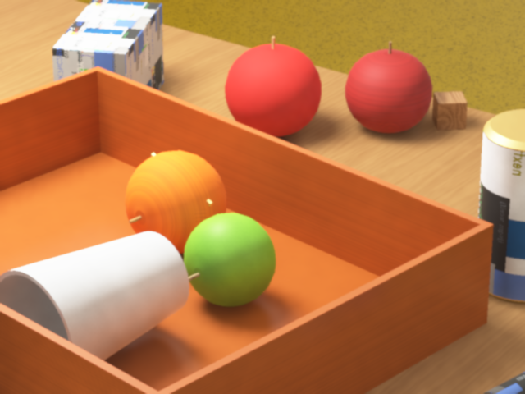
Of the cube @ (449, 111) and the cup @ (101, 291), the camera is farther from the cube.
The camera is separated from the spot at pixel (333, 150) by 4.8 feet.
The direct distance between the cube @ (449, 111) and the cup @ (101, 291) works out to 1.6 feet.
Measured from the camera, the spot at pixel (100, 159) is 4.7 feet away.
Measured from the camera, the spot at pixel (198, 306) is 4.0 feet away.
